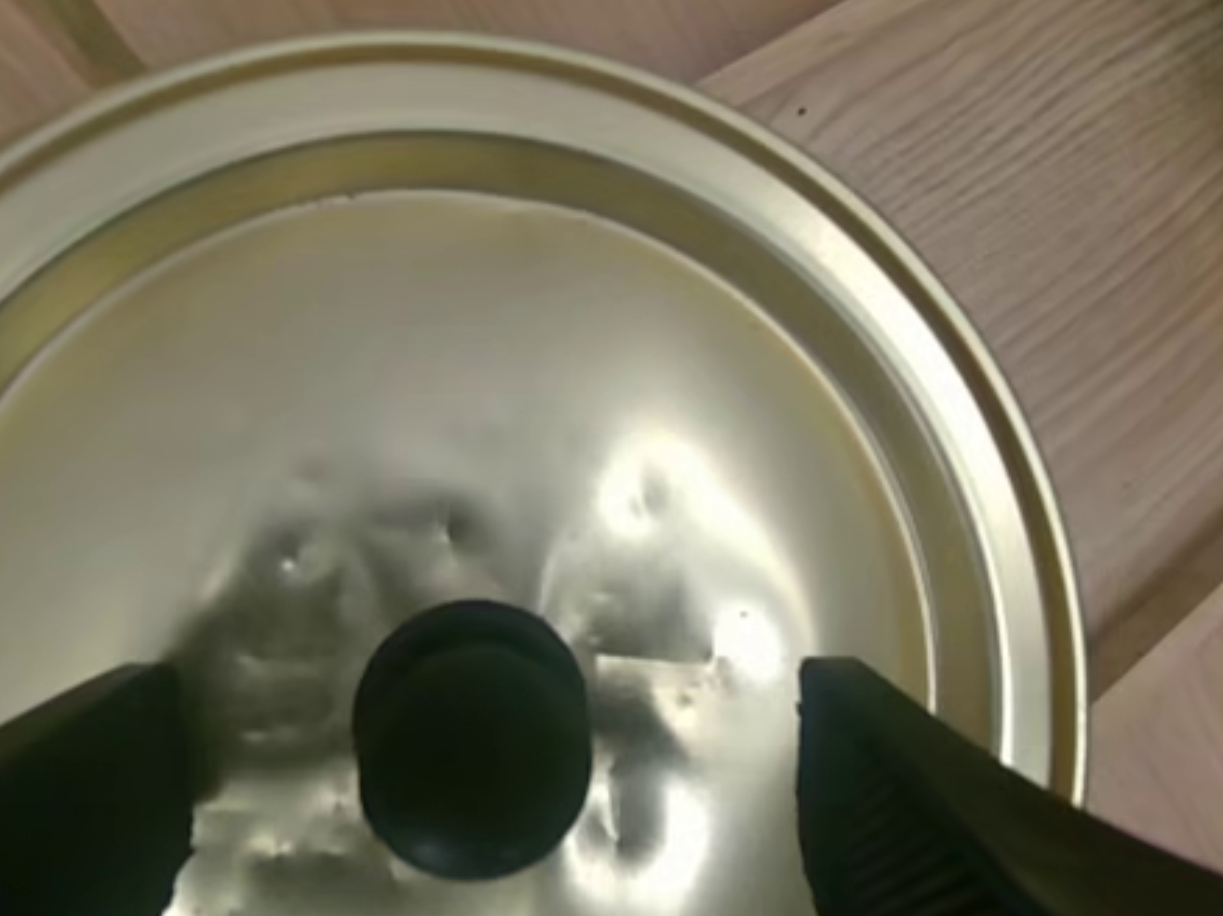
Tell me if the black knob is wider than 2 inches. (Y/N)
N.
How far is the tray from where the picture was taken?
10.1 inches.
What's the spatial distance between the black knob near (470, 738) and the tray near (1093, 208)?
8.3 inches.
How far into the scene is the black knob, counting from the camera?
4.6 inches.
